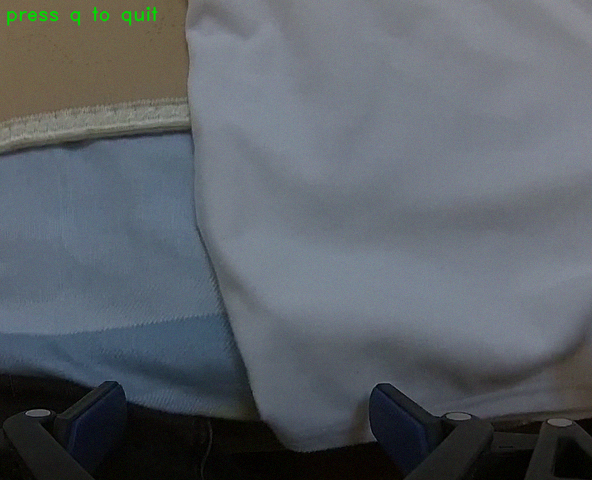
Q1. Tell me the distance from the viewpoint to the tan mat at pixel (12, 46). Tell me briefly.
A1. Approximately 19.6 cm.

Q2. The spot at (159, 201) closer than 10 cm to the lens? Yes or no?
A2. no

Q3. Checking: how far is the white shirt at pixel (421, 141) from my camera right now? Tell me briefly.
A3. 17.3 cm.

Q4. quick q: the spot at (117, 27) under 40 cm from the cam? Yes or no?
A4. yes

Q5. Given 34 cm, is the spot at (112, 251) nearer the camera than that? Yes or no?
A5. yes

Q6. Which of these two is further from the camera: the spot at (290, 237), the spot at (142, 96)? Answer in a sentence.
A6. The spot at (142, 96) is deeper.

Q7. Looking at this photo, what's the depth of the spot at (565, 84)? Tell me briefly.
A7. Maybe 19.3 cm.

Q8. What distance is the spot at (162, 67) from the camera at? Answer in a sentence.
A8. I'd estimate 19.7 cm.

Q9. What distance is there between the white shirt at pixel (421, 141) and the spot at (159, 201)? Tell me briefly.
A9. About 10.4 cm apart.

